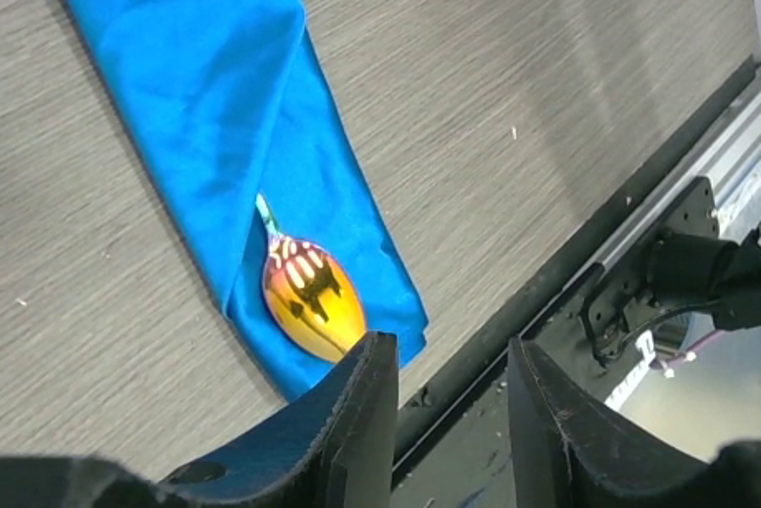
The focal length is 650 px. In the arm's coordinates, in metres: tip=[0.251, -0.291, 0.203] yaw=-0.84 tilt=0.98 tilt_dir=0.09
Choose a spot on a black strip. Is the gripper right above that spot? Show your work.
Black strip: at (454, 485)
Going straight down, the gripper lands at: (168, 259)
Error right in the picture ≈ 0.174 m
Error up in the picture ≈ -0.170 m
Picture right, in the arm's axes = (cos(yaw), sin(yaw)) = (cos(-0.84), sin(-0.84)) = (0.667, -0.745)
Picture up, in the arm's axes = (-sin(yaw), cos(yaw)) = (0.745, 0.667)
Move = error right × picture right + error up × picture up = 0.174 × (0.667, -0.745) + (-0.170) × (0.745, 0.667) = (-0.011, -0.243) m
Goal = tip + move = (0.251, -0.291) + (-0.011, -0.243) = (0.240, -0.534) m
Length of the move = √((-0.011)² + (-0.243)²) = 0.243 m
Lined up (within 0.02 m)? 0.243 ≥ 0.02, so no
